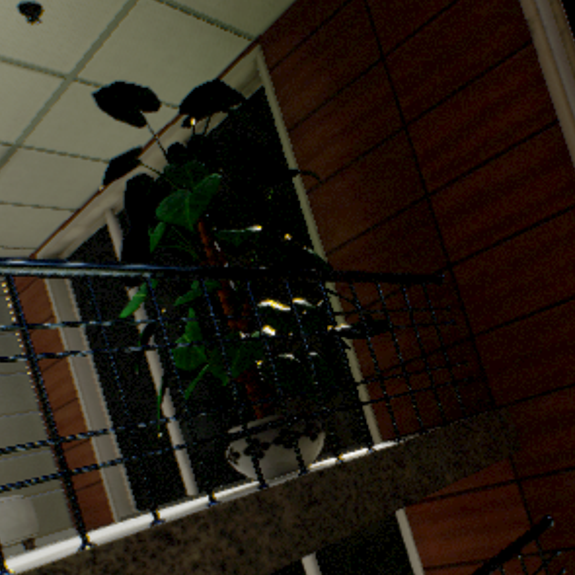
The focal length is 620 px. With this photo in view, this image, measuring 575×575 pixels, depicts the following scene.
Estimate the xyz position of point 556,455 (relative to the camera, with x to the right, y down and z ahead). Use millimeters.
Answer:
(1687, 1041, 3577)

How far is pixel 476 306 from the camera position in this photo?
13.1 ft

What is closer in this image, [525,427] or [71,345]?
[525,427]

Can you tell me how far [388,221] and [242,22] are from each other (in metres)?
1.89

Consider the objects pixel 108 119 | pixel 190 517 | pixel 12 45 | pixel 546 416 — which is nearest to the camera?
pixel 190 517

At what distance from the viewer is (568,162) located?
142 inches

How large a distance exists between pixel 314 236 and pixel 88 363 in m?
3.91

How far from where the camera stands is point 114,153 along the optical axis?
649 cm

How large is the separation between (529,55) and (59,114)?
148 inches

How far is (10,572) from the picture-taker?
6.08 ft

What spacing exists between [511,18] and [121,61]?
2.90 metres

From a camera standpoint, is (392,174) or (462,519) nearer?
(462,519)

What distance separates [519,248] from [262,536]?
98.3 inches

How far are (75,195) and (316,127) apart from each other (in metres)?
3.13

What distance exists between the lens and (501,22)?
3936 mm

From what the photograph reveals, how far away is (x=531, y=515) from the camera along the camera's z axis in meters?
3.68

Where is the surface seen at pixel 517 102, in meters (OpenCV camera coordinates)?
(1.41, -1.10, 3.85)

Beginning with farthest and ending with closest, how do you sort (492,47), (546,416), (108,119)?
(108,119) → (492,47) → (546,416)

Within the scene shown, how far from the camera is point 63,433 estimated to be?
312 inches

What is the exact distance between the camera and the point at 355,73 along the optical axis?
15.5ft

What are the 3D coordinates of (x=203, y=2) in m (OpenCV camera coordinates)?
(-0.51, -1.90, 4.94)

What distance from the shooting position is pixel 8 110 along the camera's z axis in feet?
18.3

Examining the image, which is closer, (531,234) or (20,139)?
(531,234)
